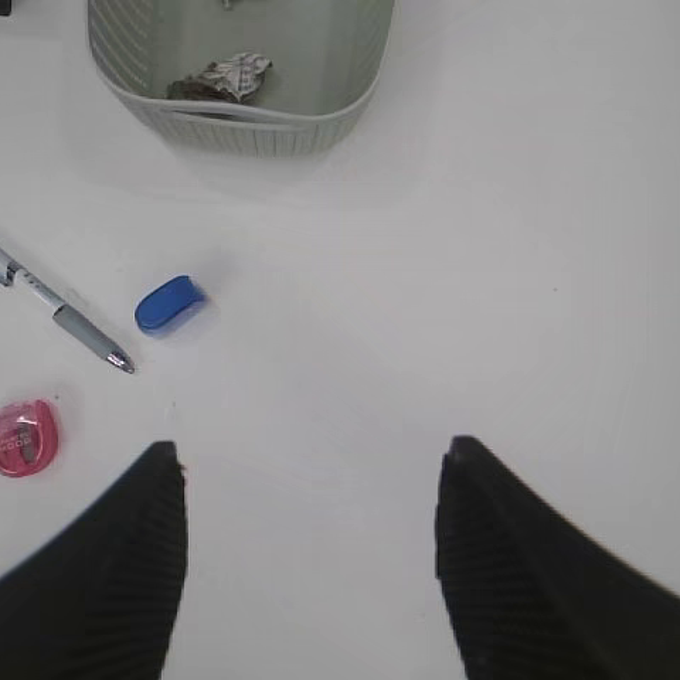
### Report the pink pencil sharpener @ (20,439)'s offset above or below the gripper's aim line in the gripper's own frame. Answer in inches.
Down 6.0 in

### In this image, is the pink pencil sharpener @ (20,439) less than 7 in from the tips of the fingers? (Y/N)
N

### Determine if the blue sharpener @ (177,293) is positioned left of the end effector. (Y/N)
Y

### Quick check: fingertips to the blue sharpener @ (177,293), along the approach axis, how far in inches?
About 10.3 in

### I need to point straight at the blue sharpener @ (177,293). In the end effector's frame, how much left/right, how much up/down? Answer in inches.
Left 2.7 in / down 3.0 in

